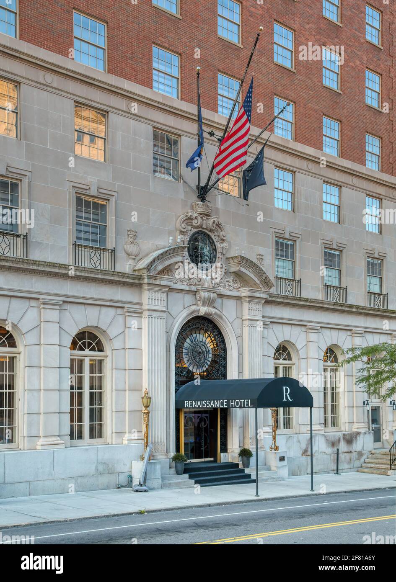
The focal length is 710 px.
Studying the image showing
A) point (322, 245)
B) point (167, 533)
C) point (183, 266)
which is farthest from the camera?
point (322, 245)

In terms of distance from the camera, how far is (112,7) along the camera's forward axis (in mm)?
25547

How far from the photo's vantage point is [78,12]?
2452 cm

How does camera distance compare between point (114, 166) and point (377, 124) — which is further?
point (377, 124)

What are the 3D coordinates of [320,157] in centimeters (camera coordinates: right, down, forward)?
(575, -627, 3338)

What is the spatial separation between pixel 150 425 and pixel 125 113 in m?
11.0

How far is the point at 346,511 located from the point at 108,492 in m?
7.63

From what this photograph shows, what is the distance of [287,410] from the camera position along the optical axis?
3069 centimetres

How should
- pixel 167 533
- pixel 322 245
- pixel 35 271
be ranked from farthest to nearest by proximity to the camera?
pixel 322 245 > pixel 35 271 > pixel 167 533

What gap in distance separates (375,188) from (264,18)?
34.3ft

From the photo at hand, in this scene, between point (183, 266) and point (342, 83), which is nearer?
point (183, 266)

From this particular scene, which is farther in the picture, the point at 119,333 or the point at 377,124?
the point at 377,124

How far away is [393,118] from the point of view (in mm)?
38344

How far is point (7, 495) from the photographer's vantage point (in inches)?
808

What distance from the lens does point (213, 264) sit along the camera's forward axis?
2773cm

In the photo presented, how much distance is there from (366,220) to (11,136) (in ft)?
65.3

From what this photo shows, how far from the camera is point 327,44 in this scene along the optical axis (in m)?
35.2

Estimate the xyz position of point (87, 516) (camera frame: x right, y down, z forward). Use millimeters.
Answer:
(-2719, 5577, 17578)

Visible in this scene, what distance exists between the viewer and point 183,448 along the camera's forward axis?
2617cm

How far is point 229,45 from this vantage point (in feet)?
98.2

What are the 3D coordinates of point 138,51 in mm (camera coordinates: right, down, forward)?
(-2174, -8827, 26219)

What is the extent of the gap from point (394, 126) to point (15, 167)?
2350 cm
